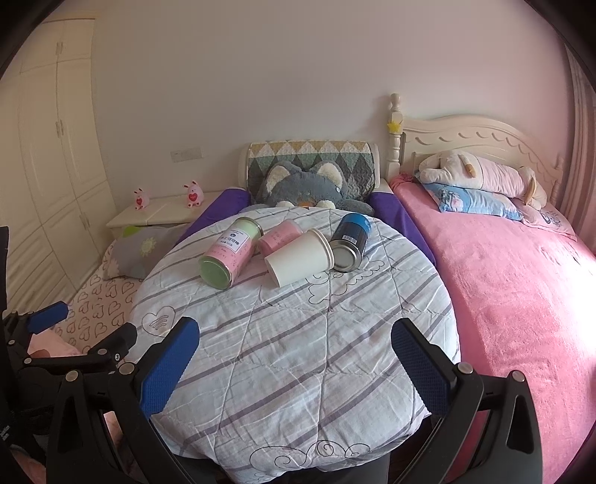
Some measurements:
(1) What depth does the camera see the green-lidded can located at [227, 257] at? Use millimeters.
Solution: 344
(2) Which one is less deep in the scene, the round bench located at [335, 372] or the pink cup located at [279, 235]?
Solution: round bench
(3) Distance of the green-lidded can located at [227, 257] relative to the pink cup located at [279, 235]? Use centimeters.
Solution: 10.0
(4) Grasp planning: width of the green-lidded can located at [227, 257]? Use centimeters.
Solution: 6.3
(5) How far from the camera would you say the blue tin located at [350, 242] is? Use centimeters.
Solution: 35.5
